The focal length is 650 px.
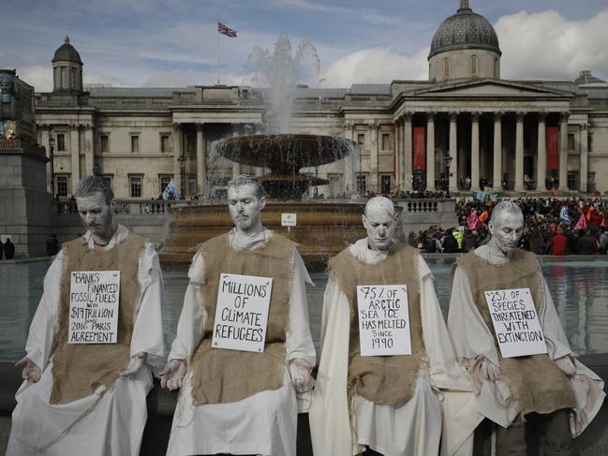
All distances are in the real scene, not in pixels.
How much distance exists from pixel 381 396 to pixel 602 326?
407cm

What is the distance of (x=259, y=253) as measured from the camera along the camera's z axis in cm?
400

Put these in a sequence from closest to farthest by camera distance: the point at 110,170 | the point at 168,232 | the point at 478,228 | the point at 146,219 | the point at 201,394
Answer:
the point at 201,394, the point at 168,232, the point at 478,228, the point at 146,219, the point at 110,170

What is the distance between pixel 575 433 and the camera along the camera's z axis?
3.85m

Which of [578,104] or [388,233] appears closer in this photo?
[388,233]

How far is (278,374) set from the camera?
12.1ft

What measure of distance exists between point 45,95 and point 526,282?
62.2 meters

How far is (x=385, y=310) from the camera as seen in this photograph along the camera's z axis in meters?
3.97

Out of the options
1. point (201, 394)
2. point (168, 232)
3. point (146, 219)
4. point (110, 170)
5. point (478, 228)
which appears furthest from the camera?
point (110, 170)

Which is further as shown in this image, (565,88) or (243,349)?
(565,88)

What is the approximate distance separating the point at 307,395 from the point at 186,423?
0.70 metres

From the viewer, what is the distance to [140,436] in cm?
363

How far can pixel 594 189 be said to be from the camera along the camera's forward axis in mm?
61906

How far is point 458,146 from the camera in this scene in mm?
60875

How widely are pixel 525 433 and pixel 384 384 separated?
915mm

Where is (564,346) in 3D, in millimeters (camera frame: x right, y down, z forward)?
(1594, 728, 3992)

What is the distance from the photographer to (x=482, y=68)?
61031mm

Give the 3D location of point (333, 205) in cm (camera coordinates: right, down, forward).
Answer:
(63, -47, 1377)

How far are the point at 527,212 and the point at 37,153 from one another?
23762 millimetres

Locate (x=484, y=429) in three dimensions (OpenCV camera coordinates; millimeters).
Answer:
(1080, 1203, 3895)

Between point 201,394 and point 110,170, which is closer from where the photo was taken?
point 201,394

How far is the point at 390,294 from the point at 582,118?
210 feet

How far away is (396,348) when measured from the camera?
12.8ft
